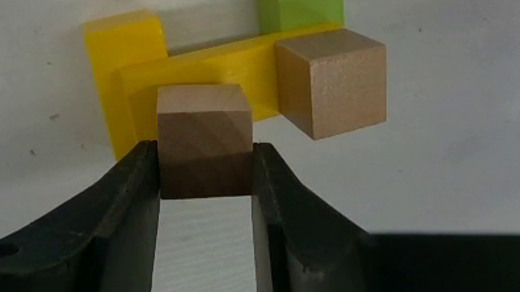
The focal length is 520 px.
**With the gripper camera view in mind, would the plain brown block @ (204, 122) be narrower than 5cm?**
Yes

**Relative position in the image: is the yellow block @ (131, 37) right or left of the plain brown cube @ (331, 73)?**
Left

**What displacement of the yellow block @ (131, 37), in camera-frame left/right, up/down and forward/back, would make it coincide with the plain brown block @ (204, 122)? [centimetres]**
Right 2.5cm / down 2.5cm / back 2.8cm

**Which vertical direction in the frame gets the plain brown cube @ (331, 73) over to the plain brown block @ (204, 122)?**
Down

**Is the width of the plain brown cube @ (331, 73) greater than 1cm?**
Yes

